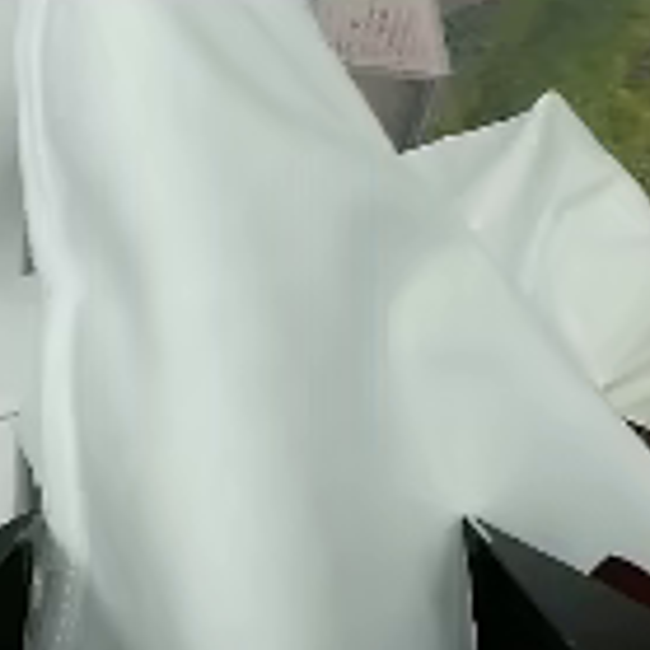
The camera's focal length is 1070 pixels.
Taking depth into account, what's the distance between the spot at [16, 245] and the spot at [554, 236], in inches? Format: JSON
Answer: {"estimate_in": 12.8}
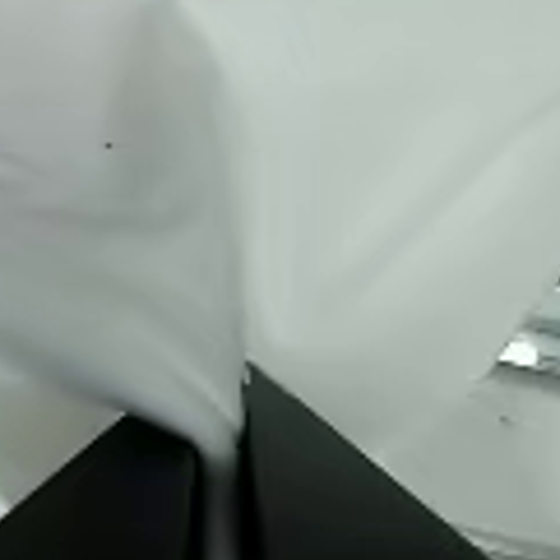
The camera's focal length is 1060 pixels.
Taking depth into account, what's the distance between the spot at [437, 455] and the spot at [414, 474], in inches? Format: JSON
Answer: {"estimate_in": 0.5}
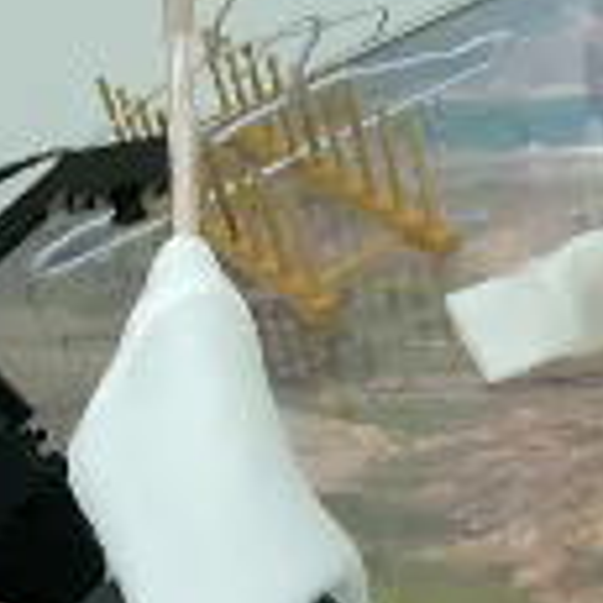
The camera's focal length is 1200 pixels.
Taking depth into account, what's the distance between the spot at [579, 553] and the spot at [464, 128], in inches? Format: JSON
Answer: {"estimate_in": 21.4}
